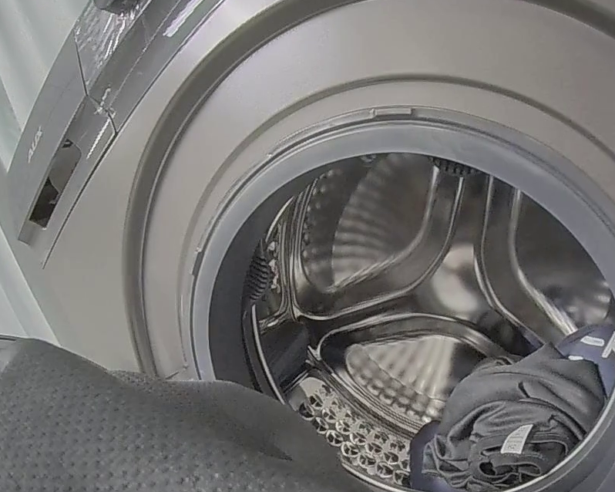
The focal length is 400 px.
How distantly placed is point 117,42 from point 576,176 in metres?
0.293

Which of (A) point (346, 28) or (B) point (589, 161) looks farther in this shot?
(A) point (346, 28)

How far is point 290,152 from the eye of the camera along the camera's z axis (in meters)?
0.236

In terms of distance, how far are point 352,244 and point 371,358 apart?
0.169 metres

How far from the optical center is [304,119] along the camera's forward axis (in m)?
0.232

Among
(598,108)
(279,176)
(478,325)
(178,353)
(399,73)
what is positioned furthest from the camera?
(478,325)

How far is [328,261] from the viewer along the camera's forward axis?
1.896 ft

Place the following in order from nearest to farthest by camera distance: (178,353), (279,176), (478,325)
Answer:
(279,176)
(178,353)
(478,325)

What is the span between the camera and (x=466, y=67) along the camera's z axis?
0.609 ft

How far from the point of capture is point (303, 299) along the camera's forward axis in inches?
23.59

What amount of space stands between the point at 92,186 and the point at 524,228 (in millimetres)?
439

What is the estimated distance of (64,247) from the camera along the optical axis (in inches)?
14.47

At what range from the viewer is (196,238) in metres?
0.290

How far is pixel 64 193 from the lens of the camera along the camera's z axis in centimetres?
34.6

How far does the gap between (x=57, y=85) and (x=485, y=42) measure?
33.7 centimetres

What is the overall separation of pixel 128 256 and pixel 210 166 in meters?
0.113

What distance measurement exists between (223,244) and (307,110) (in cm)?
10.0

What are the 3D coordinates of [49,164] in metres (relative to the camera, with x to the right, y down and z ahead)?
(-0.228, -0.085, 0.335)

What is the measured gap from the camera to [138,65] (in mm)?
268

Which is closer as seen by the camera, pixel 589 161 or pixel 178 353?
pixel 589 161

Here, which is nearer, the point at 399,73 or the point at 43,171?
the point at 399,73

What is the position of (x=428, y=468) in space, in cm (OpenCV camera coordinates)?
(12.9, 22.5, 35.9)

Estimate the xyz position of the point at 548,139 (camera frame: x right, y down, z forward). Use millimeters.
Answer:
(109, -55, 173)
